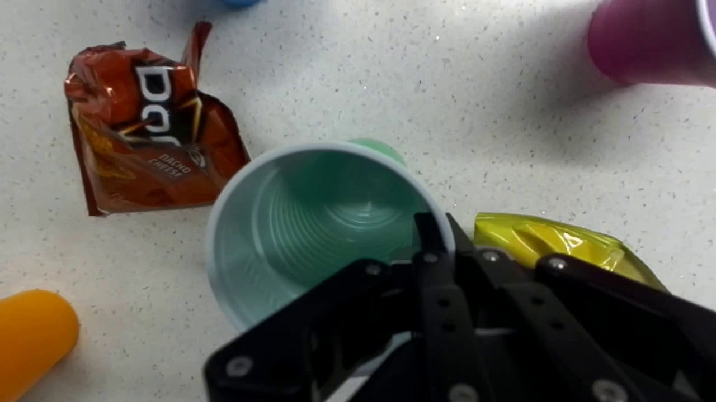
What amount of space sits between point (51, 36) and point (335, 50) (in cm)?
19.2

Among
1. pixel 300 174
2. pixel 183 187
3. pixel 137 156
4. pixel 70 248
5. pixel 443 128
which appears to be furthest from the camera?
pixel 70 248

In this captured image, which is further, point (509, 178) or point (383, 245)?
point (509, 178)

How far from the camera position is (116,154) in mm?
230

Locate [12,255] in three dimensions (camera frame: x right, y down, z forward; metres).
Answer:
(-0.257, 0.040, 0.303)

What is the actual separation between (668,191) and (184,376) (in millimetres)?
371

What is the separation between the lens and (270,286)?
0.183m

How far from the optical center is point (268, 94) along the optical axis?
27.7 centimetres

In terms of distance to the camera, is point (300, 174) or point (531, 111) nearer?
point (300, 174)

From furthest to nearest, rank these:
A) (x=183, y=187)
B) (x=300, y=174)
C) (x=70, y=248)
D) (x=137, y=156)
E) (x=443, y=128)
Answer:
(x=70, y=248) → (x=443, y=128) → (x=183, y=187) → (x=137, y=156) → (x=300, y=174)

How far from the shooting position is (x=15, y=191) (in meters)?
0.295

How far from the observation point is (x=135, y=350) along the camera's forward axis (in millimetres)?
312

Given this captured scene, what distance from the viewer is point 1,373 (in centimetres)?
24.6

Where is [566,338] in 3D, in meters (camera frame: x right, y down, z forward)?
(0.042, 0.028, 0.083)

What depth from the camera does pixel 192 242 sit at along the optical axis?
296 mm

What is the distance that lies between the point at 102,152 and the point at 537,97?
0.880 feet

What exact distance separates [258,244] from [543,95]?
207 mm

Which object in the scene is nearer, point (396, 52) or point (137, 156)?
point (137, 156)

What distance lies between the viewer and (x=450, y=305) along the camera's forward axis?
3.80 inches

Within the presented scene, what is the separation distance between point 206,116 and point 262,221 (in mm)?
66

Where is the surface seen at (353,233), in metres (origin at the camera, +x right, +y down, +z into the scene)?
(-0.004, 0.017, 0.217)

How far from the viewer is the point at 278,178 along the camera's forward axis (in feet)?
0.612

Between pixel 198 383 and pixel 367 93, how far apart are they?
22.6 cm
